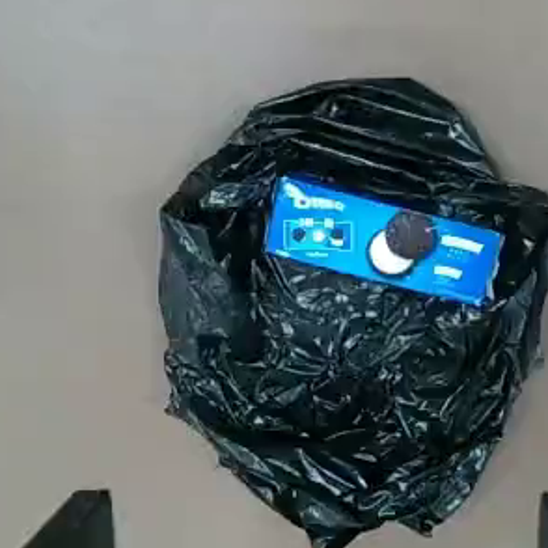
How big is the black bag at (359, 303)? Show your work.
Physical span ≈ 32.7 cm
Edge pixels: (209, 160), (498, 437)
Span in pixels = √((498 − 209)² + (437 − 160)²) = 400 px
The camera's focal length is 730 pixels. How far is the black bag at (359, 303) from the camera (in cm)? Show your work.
Depth = focal length × physical span ÷ span in pixels = 730 × 32.7 ÷ 400 = 59.7 cm
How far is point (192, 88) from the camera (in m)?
0.59
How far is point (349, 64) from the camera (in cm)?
58.6
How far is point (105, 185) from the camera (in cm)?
61.3
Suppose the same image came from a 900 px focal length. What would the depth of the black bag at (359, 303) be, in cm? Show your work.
Depth = focal length × physical span ÷ span in pixels = 900 × 32.7 ÷ 400 = 73.6 cm
